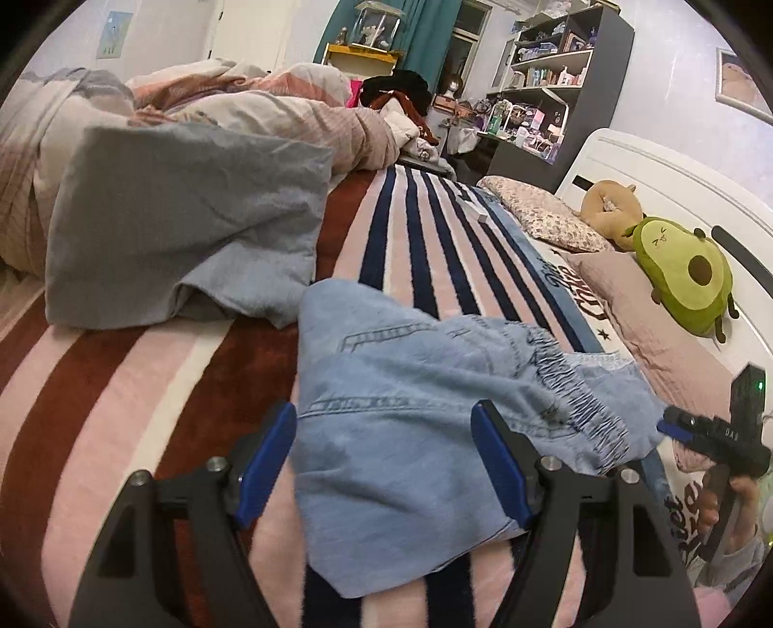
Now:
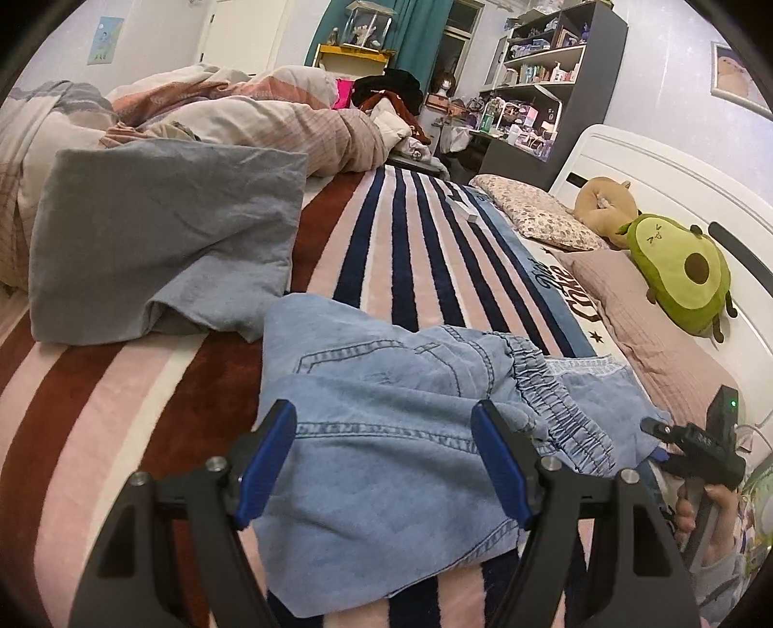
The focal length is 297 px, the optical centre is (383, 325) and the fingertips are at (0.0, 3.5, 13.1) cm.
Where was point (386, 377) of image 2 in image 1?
[426, 358]
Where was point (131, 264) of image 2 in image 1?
[156, 247]
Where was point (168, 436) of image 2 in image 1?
[196, 421]
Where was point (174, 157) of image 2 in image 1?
[206, 142]
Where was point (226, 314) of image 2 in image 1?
[257, 299]
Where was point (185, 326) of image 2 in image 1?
[212, 311]
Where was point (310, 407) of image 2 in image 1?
[359, 384]
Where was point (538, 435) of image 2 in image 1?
[561, 417]
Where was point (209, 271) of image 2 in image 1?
[236, 258]
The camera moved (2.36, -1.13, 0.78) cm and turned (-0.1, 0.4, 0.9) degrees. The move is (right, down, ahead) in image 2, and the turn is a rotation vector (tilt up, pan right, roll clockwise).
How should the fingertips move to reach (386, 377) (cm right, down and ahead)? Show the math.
Match in image 1: (426, 358)
Lens distortion: small
Without the rotation = (426, 358) rotated by (0.1, -0.4, -0.9) degrees = (424, 357)
Parallax in x = 424 - 386 = 38 px
Pixels from centre = 424 - 383 = 41 px
Depth = (focal length * move right - pixels from centre * move ahead) / parallax = (297 * 2.36 - 41 * 0.78) / 38 = (700.92 - 31.98) / 38 = 668.94 / 38 = 17.6 cm
Right of the camera = (x - centre x) * depth / focal length = (386 - 383) * 17.6 / 297 = 0.2 cm
Down from the camera = (y - centre y) * depth / focal length = (377 - 325) * 17.6 / 297 = 3.1 cm
From the fingertips = (right, down, depth) - fingertips = (0.2, 3.1, 17.6) - (0.0, 3.5, 13.1) = (0.2, -0.4, 4.5) cm
Between the fingers? no
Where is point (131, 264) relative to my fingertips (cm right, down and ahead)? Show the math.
Match in image 1: (156, 247)
Lens distortion: too large to triangulate
Depth ~ 19.1 cm
Right of the camera ~ -22.6 cm
Down from the camera ~ -5.6 cm
From the fingertips = (right, down, depth) - fingertips = (-22.6, -5.6, 19.1) - (0.0, 3.5, 13.1) = (-22.6, -9.1, 6.0) cm
Between the fingers? no
